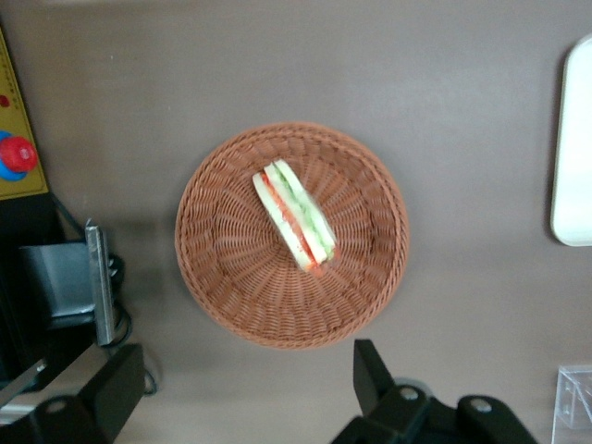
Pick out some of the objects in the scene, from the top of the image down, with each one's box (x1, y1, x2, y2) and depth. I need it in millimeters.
brown wicker basket: [176, 122, 409, 349], 498 mm
red emergency stop button: [0, 136, 38, 173], 412 mm
sandwich: [253, 160, 337, 272], 387 mm

